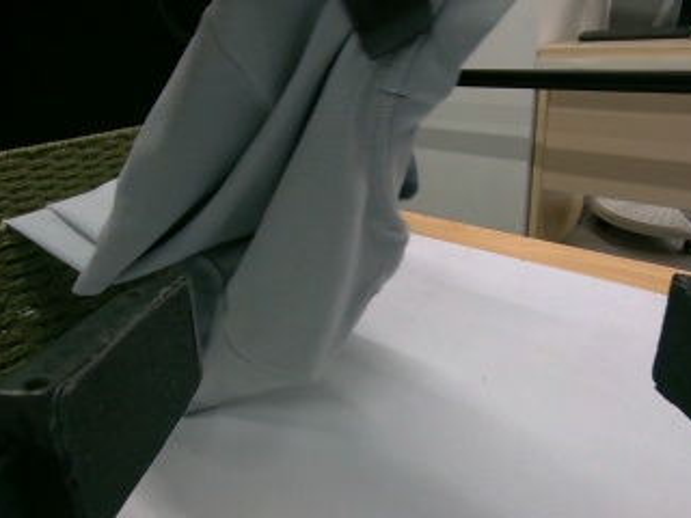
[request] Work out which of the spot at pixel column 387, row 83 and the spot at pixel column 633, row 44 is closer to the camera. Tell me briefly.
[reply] Looks like the spot at pixel column 387, row 83.
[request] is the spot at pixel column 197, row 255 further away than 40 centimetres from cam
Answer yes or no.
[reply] no
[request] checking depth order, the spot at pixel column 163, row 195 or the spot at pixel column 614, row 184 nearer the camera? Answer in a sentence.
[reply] That's the spot at pixel column 163, row 195.
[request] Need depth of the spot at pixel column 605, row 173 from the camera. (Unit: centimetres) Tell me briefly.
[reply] Roughly 128.4 centimetres from the viewpoint.
